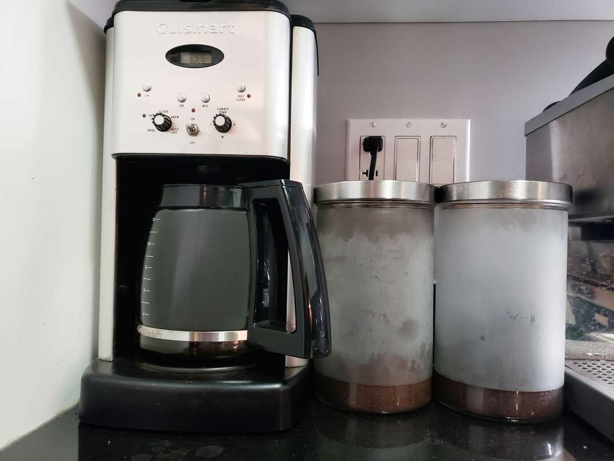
Query: Depth check: which is nearer the camera, the carafe black lid near 214,194 or the white switch plate? Reply in plain English.
Result: From the camera's viewpoint, the closer of the carafe black lid near 214,194 and the white switch plate is the carafe black lid.
Query: distance camera the point at 407,220
Reply in plain English.
Result: The point at 407,220 sits 533 mm from the camera.
Query: What's the depth to the coffee maker black base? Reply in plain English.
Result: The depth of the coffee maker black base is 495 mm.
Query: Could you estimate how far the point at 398,386 is from the camera? Reply in plain English.
Result: The z-distance from the camera to the point at 398,386 is 529 mm.
